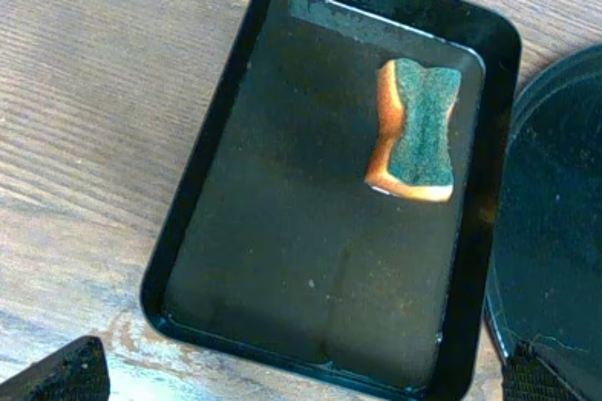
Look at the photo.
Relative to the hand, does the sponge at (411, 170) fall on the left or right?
right
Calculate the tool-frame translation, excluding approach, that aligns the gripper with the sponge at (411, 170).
0.065 meters right, 0.057 meters down
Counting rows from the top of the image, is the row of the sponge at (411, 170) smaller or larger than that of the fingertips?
smaller
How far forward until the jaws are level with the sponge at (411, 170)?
0.220 meters
